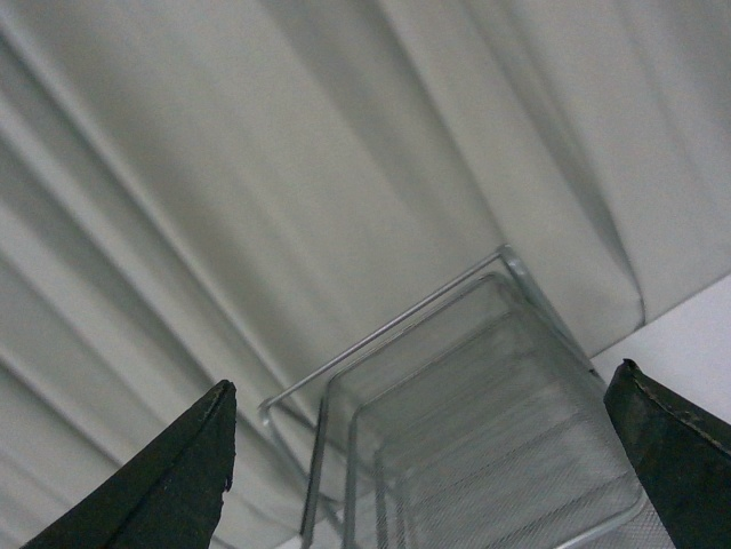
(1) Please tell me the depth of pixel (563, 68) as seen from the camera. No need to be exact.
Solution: 45cm.
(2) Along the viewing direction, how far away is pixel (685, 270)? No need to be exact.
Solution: 54cm, roughly.
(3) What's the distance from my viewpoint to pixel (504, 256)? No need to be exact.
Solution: 41cm from the camera.
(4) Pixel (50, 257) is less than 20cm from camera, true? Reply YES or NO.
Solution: NO
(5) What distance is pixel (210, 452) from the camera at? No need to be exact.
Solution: The camera is 8cm from pixel (210, 452).
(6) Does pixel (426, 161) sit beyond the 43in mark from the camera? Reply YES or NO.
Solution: NO
